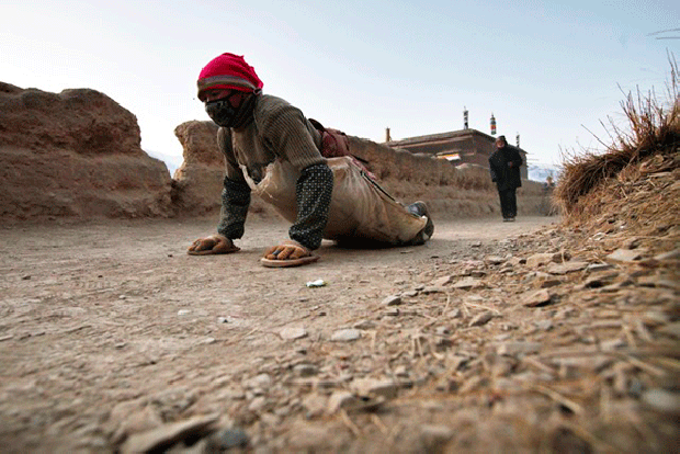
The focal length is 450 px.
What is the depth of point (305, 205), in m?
1.610
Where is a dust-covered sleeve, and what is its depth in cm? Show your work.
Location: (309, 169)
Endpoints: (284, 104), (320, 243)
Size in pixels = √((320 - 284)² + (243 - 104)²) = 144 px
Physical size ≈ 51.3 cm
Distance = focal length · physical size / size in pixels = 450 · 51.3 / 144 = 160.3 cm
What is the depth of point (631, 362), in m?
0.597
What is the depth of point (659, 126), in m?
1.687
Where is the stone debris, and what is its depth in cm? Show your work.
Location: (566, 268)
Endpoints: (547, 269), (587, 264)
Size in pixels = √((587 - 547)² + (269 - 264)²) = 40 px
Physical size ≈ 8.7 cm
Distance = focal length · physical size / size in pixels = 450 · 8.7 / 40 = 97.9 cm
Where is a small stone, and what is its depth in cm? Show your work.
Location: (375, 387)
Endpoints: (350, 385), (397, 388)
Size in pixels = √((397 - 350)² + (388 - 385)²) = 47 px
Physical size ≈ 7.0 cm
Distance = focal length · physical size / size in pixels = 450 · 7.0 / 47 = 67.0 cm
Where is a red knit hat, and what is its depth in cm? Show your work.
Location: (228, 75)
Endpoints: (199, 75), (257, 75)
Size in pixels = 257 - 199 = 58 px
Physical size ≈ 20.6 cm
Distance = focal length · physical size / size in pixels = 450 · 20.6 / 58 = 159.8 cm
